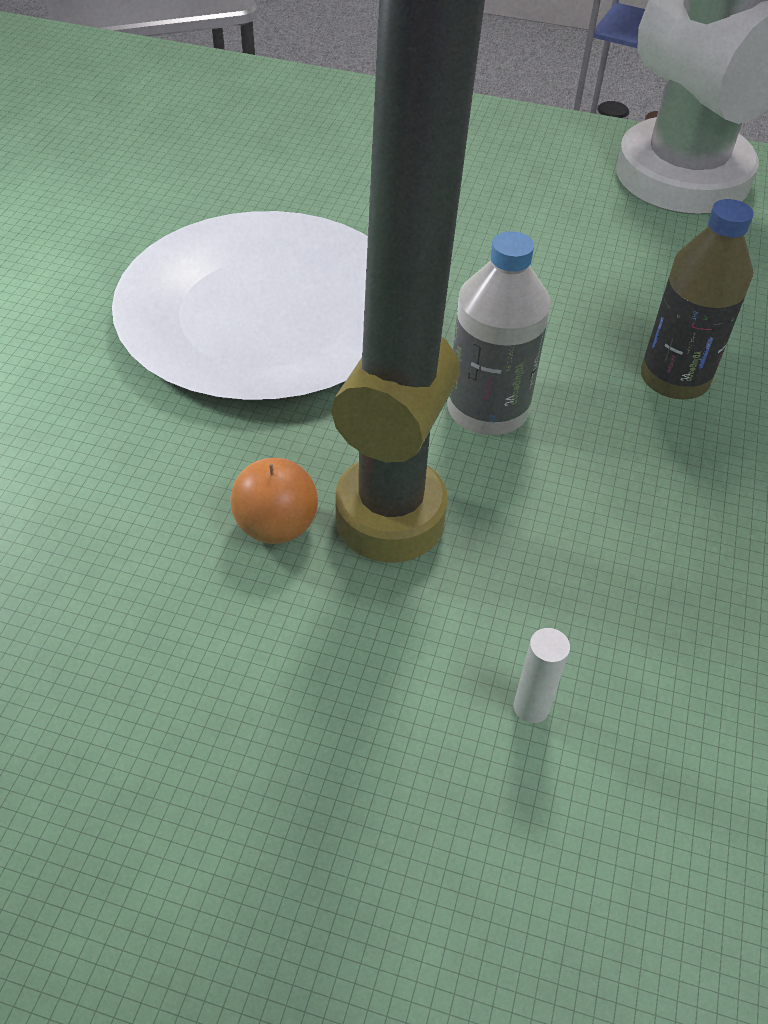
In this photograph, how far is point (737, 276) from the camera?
742 millimetres

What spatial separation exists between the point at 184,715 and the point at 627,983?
0.31 metres

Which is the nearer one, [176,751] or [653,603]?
[176,751]

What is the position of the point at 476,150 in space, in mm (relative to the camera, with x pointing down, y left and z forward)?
(-399, -102, 1077)

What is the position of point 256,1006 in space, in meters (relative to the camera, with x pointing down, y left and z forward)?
(0.265, 0.068, 0.522)

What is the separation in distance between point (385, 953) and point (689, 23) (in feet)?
2.74

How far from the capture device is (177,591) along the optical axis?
692 millimetres

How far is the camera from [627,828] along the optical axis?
0.59 m

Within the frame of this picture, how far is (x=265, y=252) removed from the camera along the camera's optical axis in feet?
3.07

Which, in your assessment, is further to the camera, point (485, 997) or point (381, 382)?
point (381, 382)

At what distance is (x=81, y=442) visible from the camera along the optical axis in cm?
78.0

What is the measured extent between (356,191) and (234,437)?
1.213 ft

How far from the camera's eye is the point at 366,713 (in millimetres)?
635

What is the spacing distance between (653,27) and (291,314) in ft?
1.48

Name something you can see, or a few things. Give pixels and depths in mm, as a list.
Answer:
- plate (247, 305): 889 mm

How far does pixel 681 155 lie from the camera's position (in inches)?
39.06

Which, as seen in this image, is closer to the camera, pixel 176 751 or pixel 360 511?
pixel 176 751

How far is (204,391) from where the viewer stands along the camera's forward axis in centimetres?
79.3
